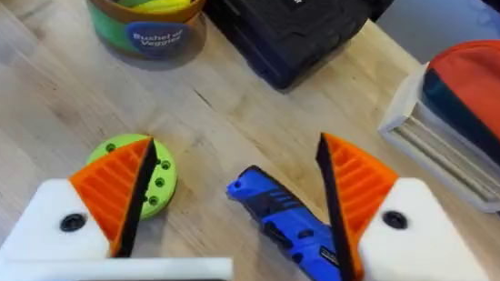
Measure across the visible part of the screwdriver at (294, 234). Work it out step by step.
True span ≈ 4.8 cm
Opposite edges: (281, 248), (314, 215)
Span in pixels = sqrt((314 - 281)^2 + (248 - 215)^2) = 47 px
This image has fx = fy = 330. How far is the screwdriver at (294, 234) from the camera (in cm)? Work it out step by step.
Depth = focal length * true span / span in pixels = 330 * 4.8 / 47 = 33.7 cm
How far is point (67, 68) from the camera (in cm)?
37.7
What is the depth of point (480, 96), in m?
0.38
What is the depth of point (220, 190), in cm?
36.8
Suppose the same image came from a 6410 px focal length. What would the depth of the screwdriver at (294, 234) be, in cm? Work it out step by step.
Depth = focal length * true span / span in pixels = 6410 * 4.8 / 47 = 654.6 cm
